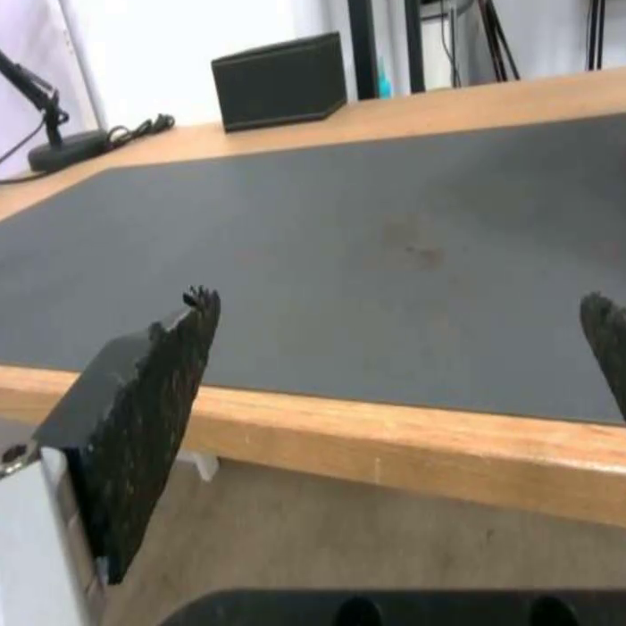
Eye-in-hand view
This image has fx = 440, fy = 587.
The camera's distance to the black box comes out to 732 mm.
A ruler laid along the black box would read about 224 mm.
